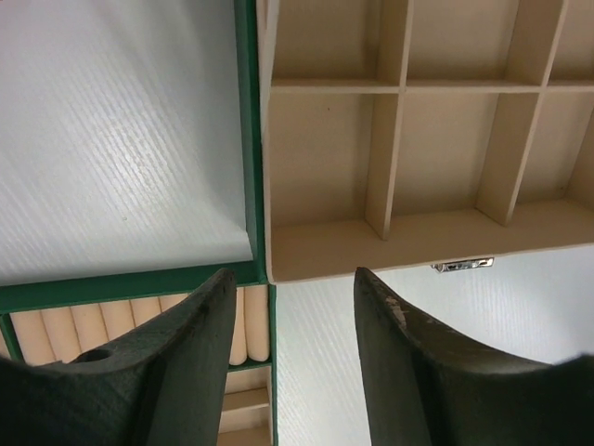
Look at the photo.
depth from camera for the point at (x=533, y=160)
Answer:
around 26.8 centimetres
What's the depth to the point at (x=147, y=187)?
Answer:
around 22.0 centimetres
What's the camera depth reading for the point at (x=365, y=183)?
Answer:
around 24.4 centimetres
